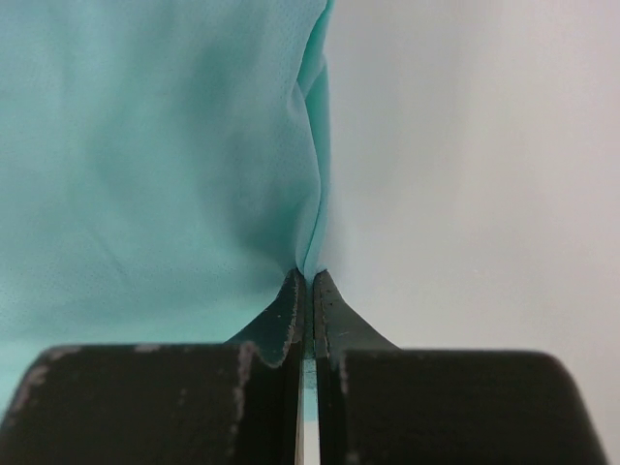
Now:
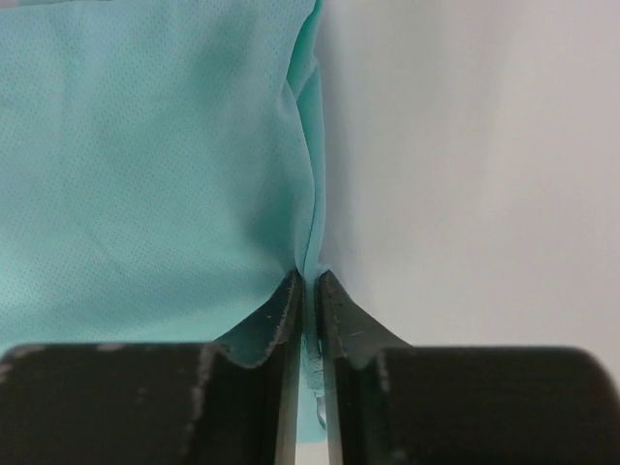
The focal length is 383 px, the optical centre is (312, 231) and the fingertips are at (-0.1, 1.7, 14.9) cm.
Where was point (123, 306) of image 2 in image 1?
[124, 305]
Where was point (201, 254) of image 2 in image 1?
[203, 253]
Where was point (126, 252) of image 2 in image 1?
[128, 250]
